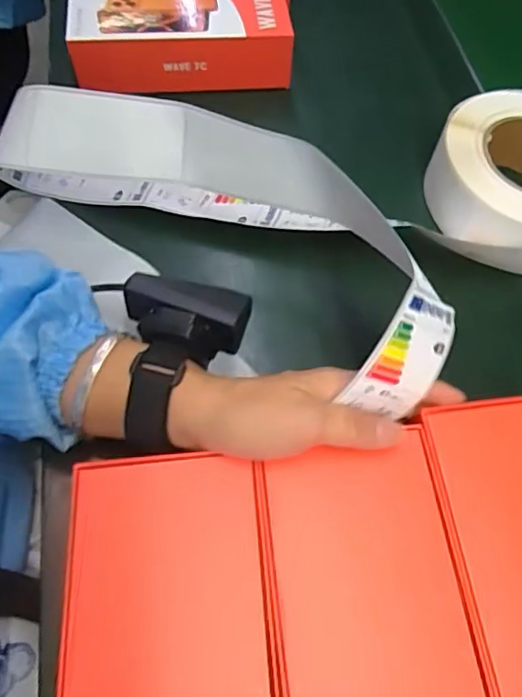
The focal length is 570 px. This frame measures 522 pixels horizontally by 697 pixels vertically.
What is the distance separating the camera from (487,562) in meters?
0.30

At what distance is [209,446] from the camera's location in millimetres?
305

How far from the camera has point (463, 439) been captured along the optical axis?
1.053 ft

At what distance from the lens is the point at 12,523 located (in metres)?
0.46

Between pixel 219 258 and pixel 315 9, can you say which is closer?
pixel 219 258

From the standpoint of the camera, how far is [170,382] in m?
0.30

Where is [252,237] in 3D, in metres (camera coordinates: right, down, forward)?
(-0.006, -0.083, 0.418)

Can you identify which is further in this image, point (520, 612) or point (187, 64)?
point (187, 64)

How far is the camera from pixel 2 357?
292 millimetres

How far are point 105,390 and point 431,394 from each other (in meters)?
0.18

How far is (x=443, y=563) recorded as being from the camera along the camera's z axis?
0.30 meters

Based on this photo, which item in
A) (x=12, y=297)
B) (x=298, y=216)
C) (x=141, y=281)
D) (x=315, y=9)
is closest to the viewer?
(x=12, y=297)

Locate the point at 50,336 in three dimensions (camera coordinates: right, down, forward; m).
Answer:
(-0.110, -0.008, 0.311)

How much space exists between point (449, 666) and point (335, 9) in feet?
1.93

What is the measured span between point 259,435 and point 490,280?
0.25 meters

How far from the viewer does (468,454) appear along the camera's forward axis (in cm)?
31.9

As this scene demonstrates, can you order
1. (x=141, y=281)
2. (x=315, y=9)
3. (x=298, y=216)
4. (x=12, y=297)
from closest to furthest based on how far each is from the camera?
(x=12, y=297), (x=141, y=281), (x=298, y=216), (x=315, y=9)

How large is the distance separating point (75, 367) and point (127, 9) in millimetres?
314

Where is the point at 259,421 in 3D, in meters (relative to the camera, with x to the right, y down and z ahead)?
(0.000, 0.034, 0.291)

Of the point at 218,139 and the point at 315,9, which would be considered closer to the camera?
the point at 218,139

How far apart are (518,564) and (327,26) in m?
0.53

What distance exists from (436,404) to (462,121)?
239mm

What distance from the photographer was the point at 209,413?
29.8 cm
